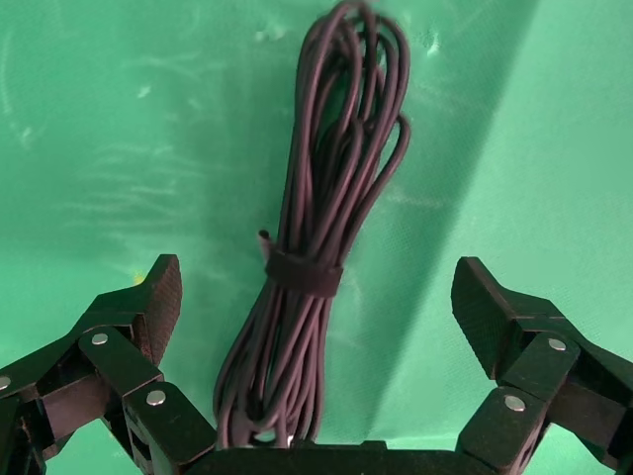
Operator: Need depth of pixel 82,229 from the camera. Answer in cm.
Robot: 16.8 centimetres.
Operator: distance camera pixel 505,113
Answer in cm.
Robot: 17.6 centimetres.
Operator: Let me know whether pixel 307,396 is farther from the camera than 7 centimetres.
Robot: Yes.
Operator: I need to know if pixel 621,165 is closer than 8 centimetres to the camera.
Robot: No.
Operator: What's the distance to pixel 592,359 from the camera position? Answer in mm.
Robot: 106 millimetres.
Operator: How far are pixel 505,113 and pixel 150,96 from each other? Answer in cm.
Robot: 14.0 centimetres.
